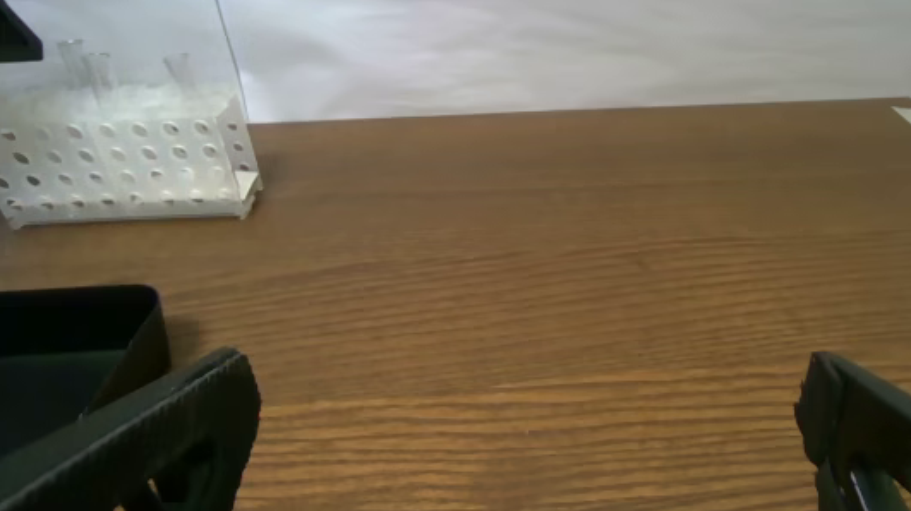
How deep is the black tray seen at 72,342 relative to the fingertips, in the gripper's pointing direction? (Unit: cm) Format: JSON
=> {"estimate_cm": 14.3}
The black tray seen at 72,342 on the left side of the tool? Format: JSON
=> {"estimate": true}
